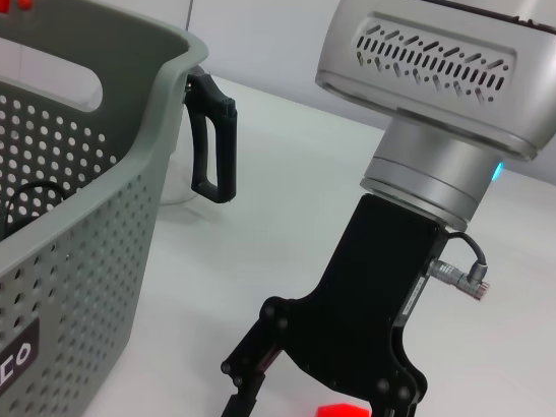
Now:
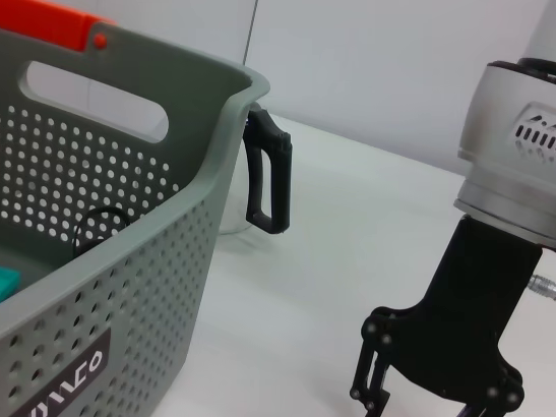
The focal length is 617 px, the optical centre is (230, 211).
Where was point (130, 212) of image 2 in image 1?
[66, 185]
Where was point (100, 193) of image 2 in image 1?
[32, 166]
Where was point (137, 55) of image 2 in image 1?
[66, 17]
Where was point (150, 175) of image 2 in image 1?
[86, 146]
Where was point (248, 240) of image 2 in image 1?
[195, 210]
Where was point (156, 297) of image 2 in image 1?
[90, 280]
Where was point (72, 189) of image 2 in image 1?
[2, 162]
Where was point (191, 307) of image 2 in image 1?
[132, 286]
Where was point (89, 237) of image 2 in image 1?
[23, 213]
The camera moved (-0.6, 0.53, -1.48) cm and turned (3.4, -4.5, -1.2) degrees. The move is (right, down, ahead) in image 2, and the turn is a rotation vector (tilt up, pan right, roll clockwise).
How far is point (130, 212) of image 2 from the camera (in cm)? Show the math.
In image 1: (66, 185)
Lens distortion: small
With the camera's turn undone = (66, 185) rotated by (-3.4, 4.5, 1.2) degrees = (117, 219)
Parallax in x = 117 - 130 = -13 px
Pixels from centre = 117 - 230 = -113 px
Depth = (focal length × move right - pixels from centre × move ahead) / parallax = (617 × (-0.6) - (-113) × (-1.48)) / (-13) = (-370.2 - 167.24) / (-13) = -537.44 / (-13) = 41.3 cm
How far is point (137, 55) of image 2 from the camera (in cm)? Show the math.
In image 1: (66, 17)
Lens distortion: small
With the camera's turn undone = (66, 17) rotated by (-3.4, 4.5, 1.2) degrees = (123, 57)
Parallax in x = 123 - 137 = -14 px
Pixels from centre = 123 - 230 = -107 px
Depth = (focal length × move right - pixels from centre × move ahead) / parallax = (617 × (-0.6) - (-107) × (-1.48)) / (-14) = (-370.2 - 158.36) / (-14) = -528.56 / (-14) = 37.8 cm
